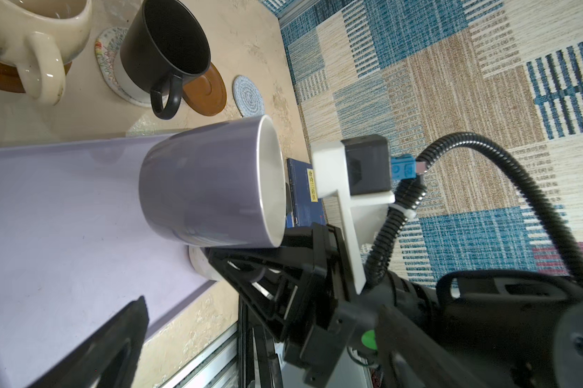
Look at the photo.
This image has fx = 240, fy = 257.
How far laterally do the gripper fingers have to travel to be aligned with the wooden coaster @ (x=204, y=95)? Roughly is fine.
Left: 10cm
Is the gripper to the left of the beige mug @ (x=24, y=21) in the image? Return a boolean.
False
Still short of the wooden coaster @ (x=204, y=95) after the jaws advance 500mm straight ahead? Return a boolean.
False
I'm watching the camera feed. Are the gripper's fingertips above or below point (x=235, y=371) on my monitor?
Above
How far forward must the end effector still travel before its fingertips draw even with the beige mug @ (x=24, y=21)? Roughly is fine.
14cm
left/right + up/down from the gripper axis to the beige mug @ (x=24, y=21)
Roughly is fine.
Left: 17cm; up: 11cm
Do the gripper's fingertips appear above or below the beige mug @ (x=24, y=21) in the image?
Below
